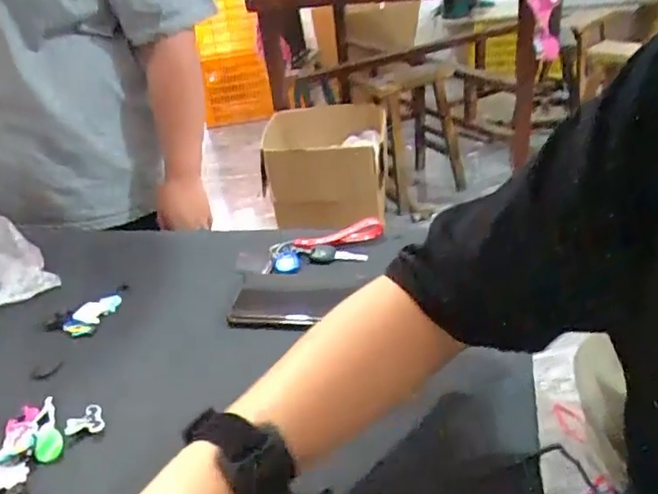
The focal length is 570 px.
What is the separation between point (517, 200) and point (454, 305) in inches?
3.04

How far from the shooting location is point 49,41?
2.775 feet

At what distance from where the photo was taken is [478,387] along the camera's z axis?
447mm

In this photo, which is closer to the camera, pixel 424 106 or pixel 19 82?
pixel 19 82

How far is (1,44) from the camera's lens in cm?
80.9

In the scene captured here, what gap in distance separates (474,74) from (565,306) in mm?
2363

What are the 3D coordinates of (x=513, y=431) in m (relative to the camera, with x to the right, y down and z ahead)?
(0.136, 0.136, 0.418)

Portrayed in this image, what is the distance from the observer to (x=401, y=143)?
8.486ft

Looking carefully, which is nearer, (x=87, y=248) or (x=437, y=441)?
(x=437, y=441)

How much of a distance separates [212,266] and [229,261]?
0.88 inches

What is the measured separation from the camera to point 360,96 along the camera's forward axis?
2.334 metres

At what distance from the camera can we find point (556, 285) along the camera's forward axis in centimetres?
35.1

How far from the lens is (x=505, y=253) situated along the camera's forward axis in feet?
1.132

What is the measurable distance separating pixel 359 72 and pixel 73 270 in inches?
95.03

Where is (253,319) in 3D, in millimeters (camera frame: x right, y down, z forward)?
(-72, 69, 543)

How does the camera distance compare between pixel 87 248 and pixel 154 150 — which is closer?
pixel 87 248

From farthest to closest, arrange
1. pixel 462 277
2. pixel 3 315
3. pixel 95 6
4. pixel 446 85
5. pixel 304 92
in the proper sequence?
pixel 304 92 > pixel 446 85 > pixel 95 6 > pixel 3 315 > pixel 462 277

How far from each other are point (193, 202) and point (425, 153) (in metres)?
1.659

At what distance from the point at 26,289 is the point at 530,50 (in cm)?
191.6

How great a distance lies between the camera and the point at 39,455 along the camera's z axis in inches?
17.26

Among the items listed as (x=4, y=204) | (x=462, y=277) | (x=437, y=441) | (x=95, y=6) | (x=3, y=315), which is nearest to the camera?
(x=462, y=277)

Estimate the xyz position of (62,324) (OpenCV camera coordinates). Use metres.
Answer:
(-0.273, 0.080, 0.580)

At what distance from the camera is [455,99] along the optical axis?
2463 mm
